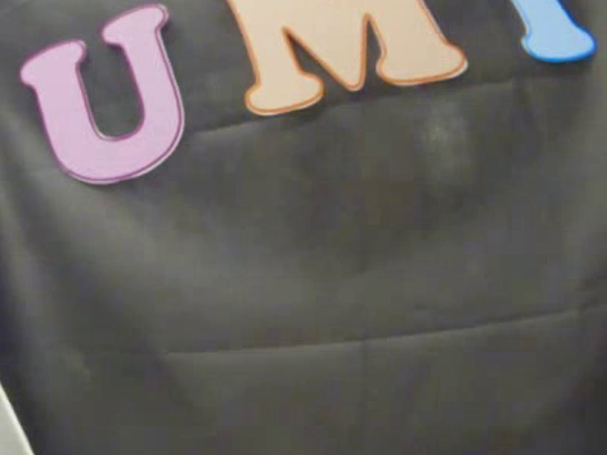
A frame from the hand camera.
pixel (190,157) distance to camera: 69.8 cm
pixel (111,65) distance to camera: 71.4 cm
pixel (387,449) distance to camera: 65.1 cm
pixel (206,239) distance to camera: 68.8 cm
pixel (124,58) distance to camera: 71.5 cm
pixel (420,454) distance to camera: 65.0 cm
